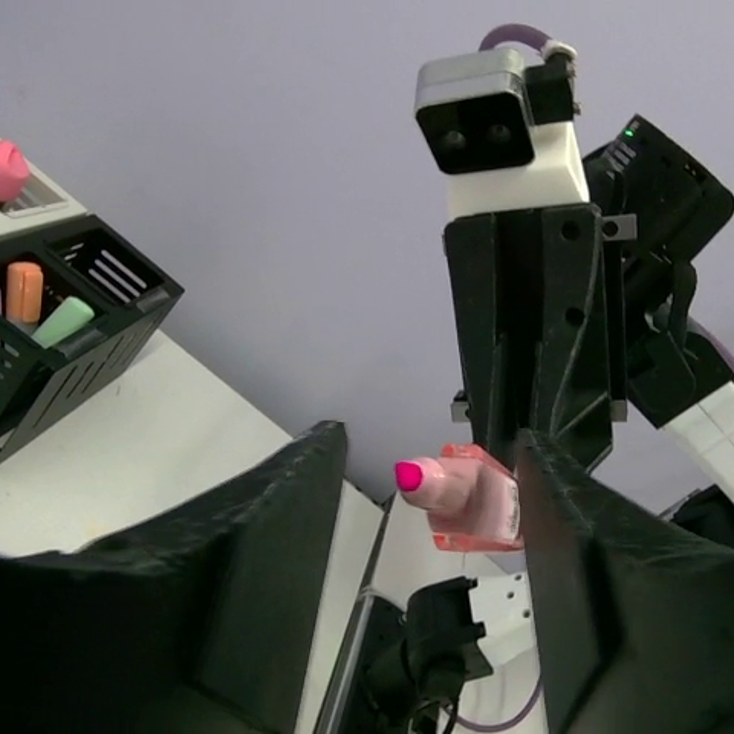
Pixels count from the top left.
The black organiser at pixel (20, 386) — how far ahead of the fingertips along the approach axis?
approximately 18.2 centimetres
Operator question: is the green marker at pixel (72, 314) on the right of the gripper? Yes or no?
no
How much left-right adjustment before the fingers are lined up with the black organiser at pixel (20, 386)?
left 30.9 centimetres
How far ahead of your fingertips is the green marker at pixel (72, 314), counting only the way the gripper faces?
approximately 24.7 centimetres
